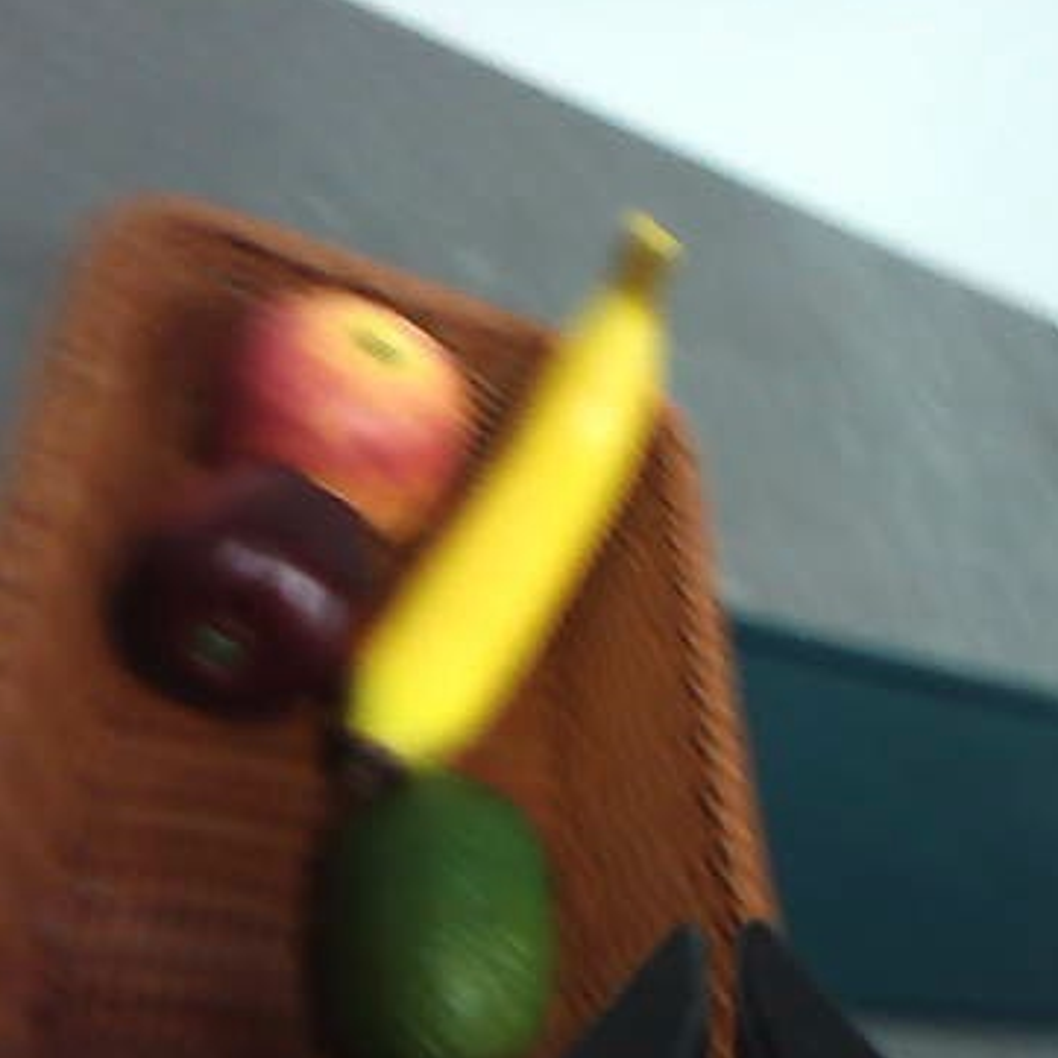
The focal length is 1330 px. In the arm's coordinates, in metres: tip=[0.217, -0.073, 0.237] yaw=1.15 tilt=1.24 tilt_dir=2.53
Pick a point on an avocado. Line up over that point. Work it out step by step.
Avocado: at (438, 933)
Spot straight below the gripper: below the image
Gap right in the image ≈ 0.012 m
Gap up in the image ≈ 0.106 m
Image right, in the arm's axes = (cos(yaw), sin(yaw)) = (cos(1.15), sin(1.15)) = (0.408, 0.913)
Image up, in the arm's axes = (-sin(yaw), cos(yaw)) = (-0.913, 0.408)
Move = gap right × image right + gap up × image up = 0.012 × (0.408, 0.913) + 0.106 × (-0.913, 0.408) = (-0.092, 0.054) m
Target = tip + move = (0.217, -0.073) + (-0.092, 0.054) = (0.125, -0.019) m
Length of the move = √((-0.092)² + 0.054²) = 0.107 m
Lined up already (within 0.02 m)? 0.107 ≥ 0.02, so no
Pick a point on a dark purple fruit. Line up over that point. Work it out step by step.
Dark purple fruit: at (241, 590)
Spot straight below the gripper: below the image
Gap right in the image ≈ -0.055 m
Gap up in the image ≈ 0.178 m
Image right, in the arm's axes = (cos(yaw), sin(yaw)) = (cos(1.15), sin(1.15)) = (0.408, 0.913)
Image up, in the arm's axes = (-sin(yaw), cos(yaw)) = (-0.913, 0.408)
Move = gap right × image right + gap up × image up = -0.055 × (0.408, 0.913) + 0.178 × (-0.913, 0.408) = (-0.185, 0.022) m
Target = tip + move = (0.217, -0.073) + (-0.185, 0.022) = (0.032, -0.051) m
Length of the move = √((-0.185)² + 0.022²) = 0.186 m
Lined up already (within 0.02 m)? 0.186 ≥ 0.02, so no
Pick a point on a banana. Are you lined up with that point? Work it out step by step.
Banana: at (511, 511)
Spot straight below the gripper: below the image
Gap right in the image ≈ 0.007 m
Gap up in the image ≈ 0.247 m
Image right, in the arm's axes = (cos(yaw), sin(yaw)) = (cos(1.15), sin(1.15)) = (0.408, 0.913)
Image up, in the arm's axes = (-sin(yaw), cos(yaw)) = (-0.913, 0.408)
Move = gap right × image right + gap up × image up = 0.007 × (0.408, 0.913) + 0.247 × (-0.913, 0.408) = (-0.223, 0.107) m
Target = tip + move = (0.217, -0.073) + (-0.223, 0.107) = (-0.006, 0.034) m
Length of the move = √((-0.223)² + 0.107²) = 0.247 m
Lined up (within 0.02 m)? 0.247 ≥ 0.02, so no
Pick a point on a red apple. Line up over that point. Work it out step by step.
Red apple: at (341, 402)
Spot straight below the gripper: below the image
Gap right in the image ≈ -0.049 m
Gap up in the image ≈ 0.242 m
Image right, in the arm's axes = (cos(yaw), sin(yaw)) = (cos(1.15), sin(1.15)) = (0.408, 0.913)
Image up, in the arm's axes = (-sin(yaw), cos(yaw)) = (-0.913, 0.408)
Move = gap right × image right + gap up × image up = -0.049 × (0.408, 0.913) + 0.242 × (-0.913, 0.408) = (-0.241, 0.054) m
Target = tip + move = (0.217, -0.073) + (-0.241, 0.054) = (-0.024, -0.019) m
Length of the move = √((-0.241)² + 0.054²) = 0.247 m
Lined up already (within 0.02 m)? 0.247 ≥ 0.02, so no
